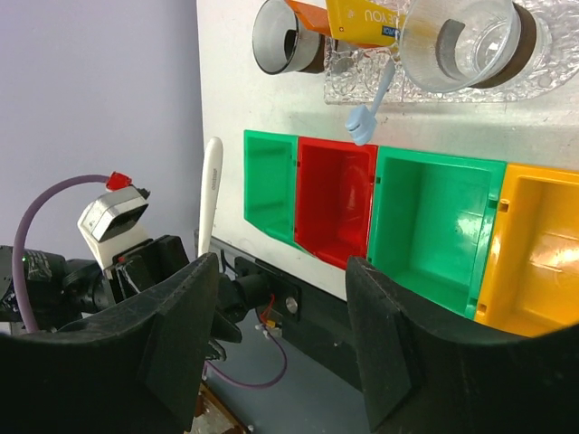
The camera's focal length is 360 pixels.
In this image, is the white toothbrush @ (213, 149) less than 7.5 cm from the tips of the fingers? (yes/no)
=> no
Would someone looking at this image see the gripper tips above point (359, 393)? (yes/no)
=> yes
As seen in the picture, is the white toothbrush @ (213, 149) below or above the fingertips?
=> above
